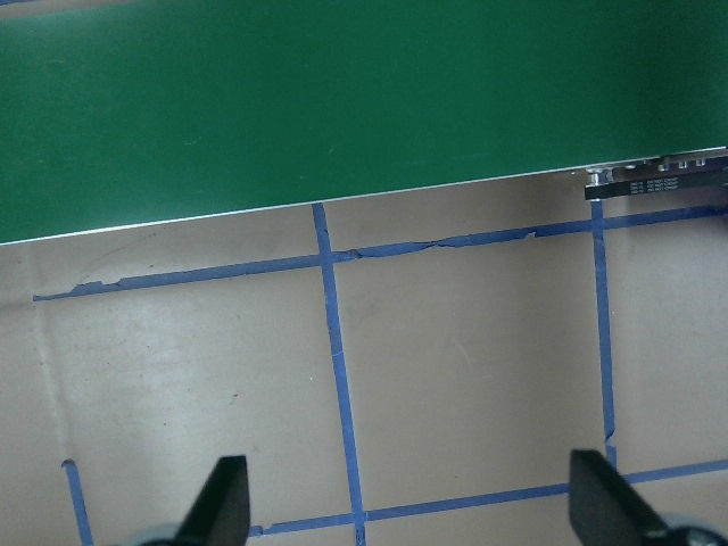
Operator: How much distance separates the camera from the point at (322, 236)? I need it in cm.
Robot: About 45.2 cm from the camera.
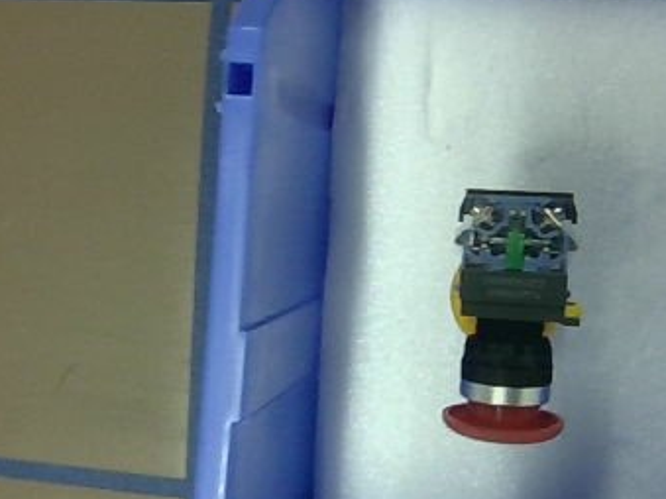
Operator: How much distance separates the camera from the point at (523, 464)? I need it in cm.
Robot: About 37.9 cm from the camera.
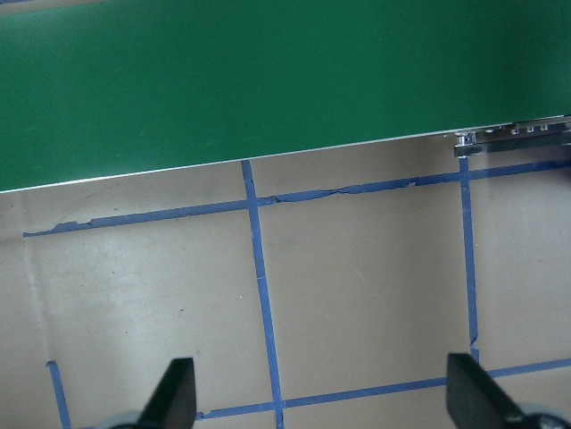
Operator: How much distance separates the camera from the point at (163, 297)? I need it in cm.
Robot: About 46.7 cm from the camera.
